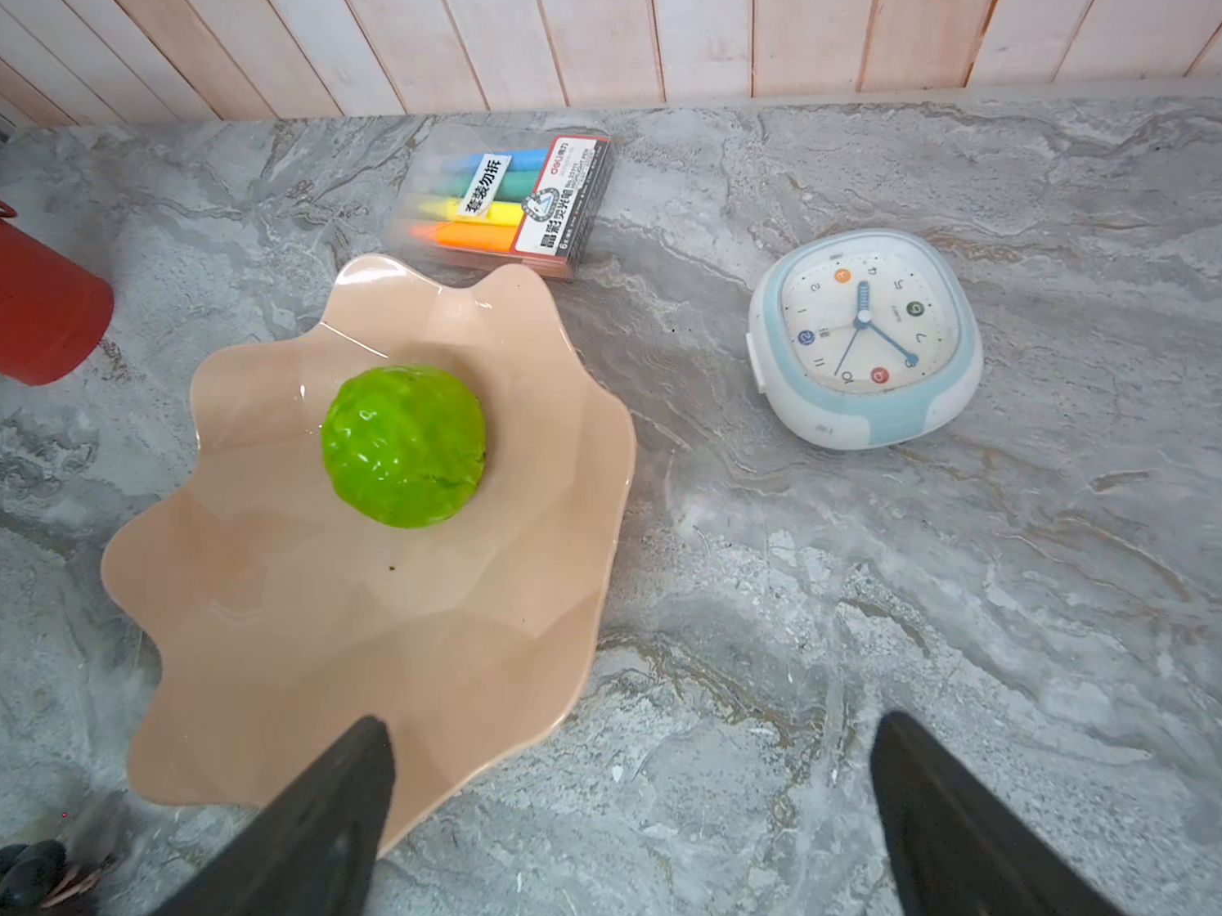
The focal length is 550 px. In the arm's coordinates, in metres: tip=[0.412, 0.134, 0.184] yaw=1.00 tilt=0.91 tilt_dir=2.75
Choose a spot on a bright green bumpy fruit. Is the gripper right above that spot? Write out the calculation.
Bright green bumpy fruit: at (406, 419)
Going straight down, the gripper lands at: (704, 712)
Offset right in the image ≈ -0.116 m
Offset up in the image ≈ 0.112 m
Image right, in the arm's axes = (cos(yaw), sin(yaw)) = (cos(1.00), sin(1.00)) = (0.540, 0.841)
Image up, in the arm's axes = (-sin(yaw), cos(yaw)) = (-0.841, 0.540)
Move = offset right · image right + offset up · image up = -0.116 · (0.540, 0.841) + 0.112 · (-0.841, 0.540) = (-0.157, -0.037) m
Goal = tip + move = (0.412, 0.134) + (-0.157, -0.037) = (0.255, 0.097) m
Distance to move = √((-0.157)² + (-0.037)²) = 0.161 m
Lined up (within 0.02 m)? 0.161 ≥ 0.02, so no
